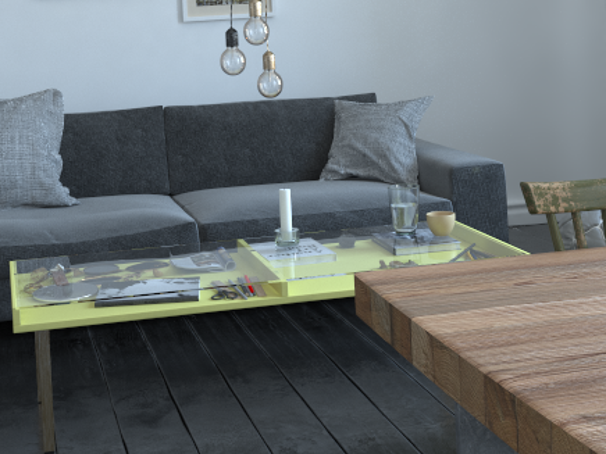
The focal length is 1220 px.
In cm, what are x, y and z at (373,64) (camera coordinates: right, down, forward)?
(33, -76, 571)

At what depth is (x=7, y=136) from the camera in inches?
185

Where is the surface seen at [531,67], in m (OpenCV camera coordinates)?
(1.11, -0.77, 5.90)

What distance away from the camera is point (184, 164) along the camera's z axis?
16.8ft

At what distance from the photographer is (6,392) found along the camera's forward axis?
382 cm

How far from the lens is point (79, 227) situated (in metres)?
4.43

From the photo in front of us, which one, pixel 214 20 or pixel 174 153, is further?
pixel 214 20

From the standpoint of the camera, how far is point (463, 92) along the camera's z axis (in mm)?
5837

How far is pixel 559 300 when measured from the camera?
1.68 m

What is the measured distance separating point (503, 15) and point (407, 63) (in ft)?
1.76

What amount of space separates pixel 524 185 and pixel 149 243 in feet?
8.49

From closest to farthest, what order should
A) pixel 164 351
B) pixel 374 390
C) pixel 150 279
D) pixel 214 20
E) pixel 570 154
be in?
1. pixel 374 390
2. pixel 164 351
3. pixel 214 20
4. pixel 570 154
5. pixel 150 279

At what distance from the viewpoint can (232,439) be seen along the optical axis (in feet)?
10.9

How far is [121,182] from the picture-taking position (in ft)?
16.6

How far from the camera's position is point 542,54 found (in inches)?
233

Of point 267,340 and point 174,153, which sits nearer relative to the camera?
point 267,340

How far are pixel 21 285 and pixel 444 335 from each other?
9805 millimetres

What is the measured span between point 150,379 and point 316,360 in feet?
1.71

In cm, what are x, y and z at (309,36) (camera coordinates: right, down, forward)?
(3, -87, 561)

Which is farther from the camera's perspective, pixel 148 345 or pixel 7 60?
pixel 7 60

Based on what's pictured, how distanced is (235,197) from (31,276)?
6759mm

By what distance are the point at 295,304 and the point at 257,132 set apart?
85 centimetres

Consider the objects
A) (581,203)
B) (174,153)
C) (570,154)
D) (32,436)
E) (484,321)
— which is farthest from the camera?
(570,154)
